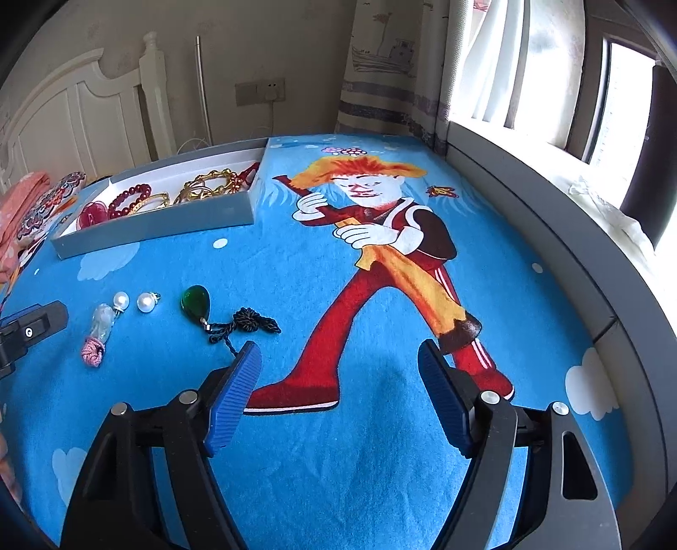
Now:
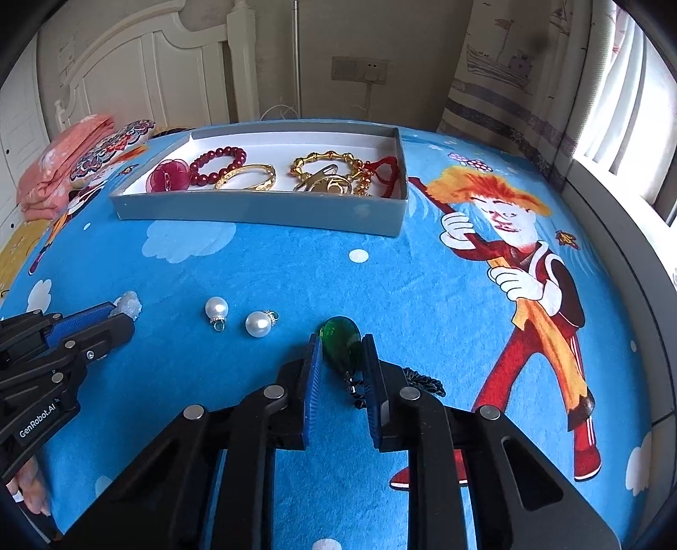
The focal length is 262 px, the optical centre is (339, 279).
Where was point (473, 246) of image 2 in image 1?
[322, 215]
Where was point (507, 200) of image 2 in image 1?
[374, 173]
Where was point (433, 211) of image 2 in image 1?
[291, 197]
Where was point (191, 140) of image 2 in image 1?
[110, 184]
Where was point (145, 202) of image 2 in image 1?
[76, 239]
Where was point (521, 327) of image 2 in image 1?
[367, 268]
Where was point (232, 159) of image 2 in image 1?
[140, 194]
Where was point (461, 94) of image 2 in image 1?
[350, 93]
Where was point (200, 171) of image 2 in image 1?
[116, 209]
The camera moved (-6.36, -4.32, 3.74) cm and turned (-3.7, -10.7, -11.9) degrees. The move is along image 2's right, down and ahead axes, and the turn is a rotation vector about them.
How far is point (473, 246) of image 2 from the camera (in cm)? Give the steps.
Same point in image 1: (322, 215)
Lens distortion: too large to triangulate
Depth ≈ 18.4 cm
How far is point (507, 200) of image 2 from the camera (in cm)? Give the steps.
Same point in image 1: (374, 173)
Lens distortion: too large to triangulate
Depth ≈ 23.6 cm
